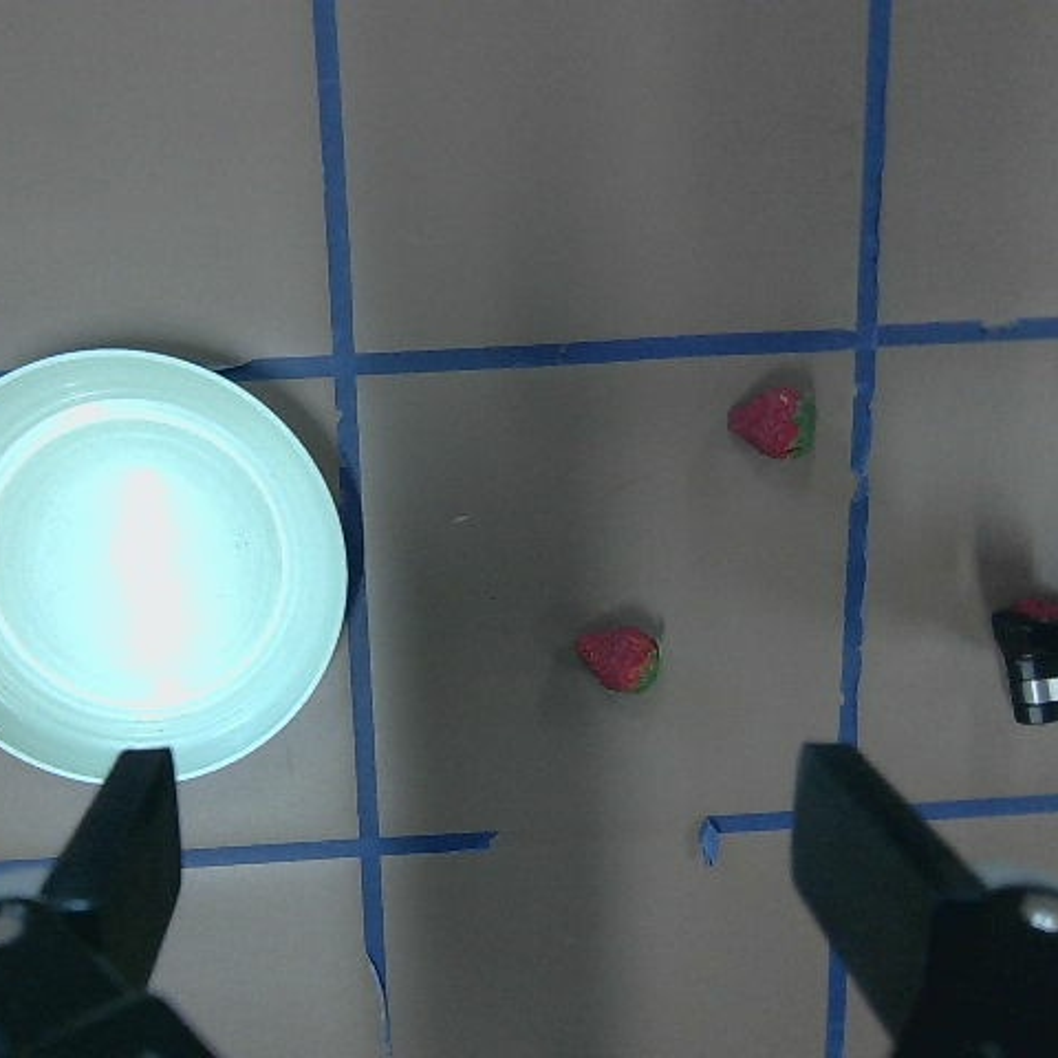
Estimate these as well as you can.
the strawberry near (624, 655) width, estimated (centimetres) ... 3.5
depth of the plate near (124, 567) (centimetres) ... 47.3
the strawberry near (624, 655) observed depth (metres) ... 0.471
